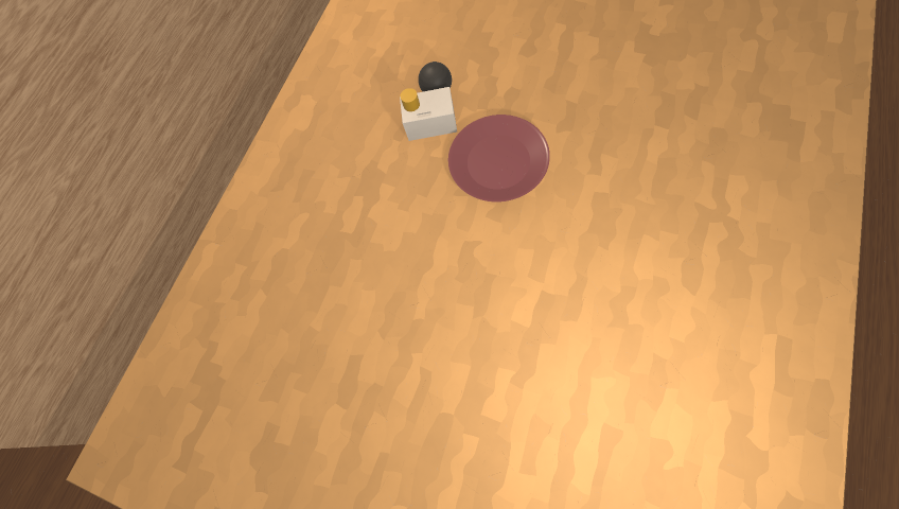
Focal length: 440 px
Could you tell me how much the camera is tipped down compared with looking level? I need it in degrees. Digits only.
68
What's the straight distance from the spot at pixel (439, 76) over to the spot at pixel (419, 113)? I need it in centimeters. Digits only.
8.5
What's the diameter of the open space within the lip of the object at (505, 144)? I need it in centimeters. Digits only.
17.5
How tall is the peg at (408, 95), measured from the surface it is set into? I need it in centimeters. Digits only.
2.6
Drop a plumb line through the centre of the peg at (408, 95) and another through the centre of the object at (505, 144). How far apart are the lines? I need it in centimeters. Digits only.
18.2
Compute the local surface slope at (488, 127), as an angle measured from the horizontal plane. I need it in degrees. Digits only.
27
